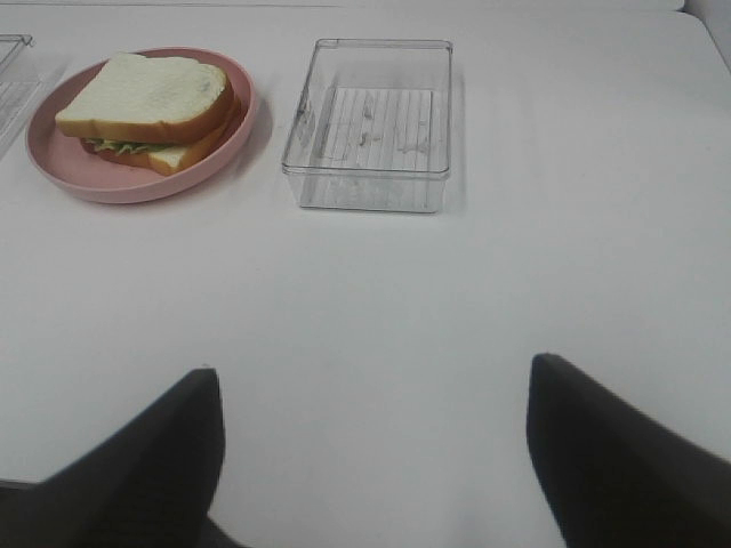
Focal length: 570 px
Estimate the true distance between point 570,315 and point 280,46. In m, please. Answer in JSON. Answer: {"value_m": 0.435}
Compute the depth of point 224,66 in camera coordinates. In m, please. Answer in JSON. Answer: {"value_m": 0.577}
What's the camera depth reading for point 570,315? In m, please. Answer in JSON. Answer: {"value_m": 0.405}
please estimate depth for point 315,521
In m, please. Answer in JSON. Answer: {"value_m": 0.326}
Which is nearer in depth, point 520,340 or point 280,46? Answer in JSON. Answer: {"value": "point 520,340"}
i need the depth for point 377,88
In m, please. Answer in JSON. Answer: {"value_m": 0.586}
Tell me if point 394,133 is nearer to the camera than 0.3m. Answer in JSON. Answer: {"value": false}
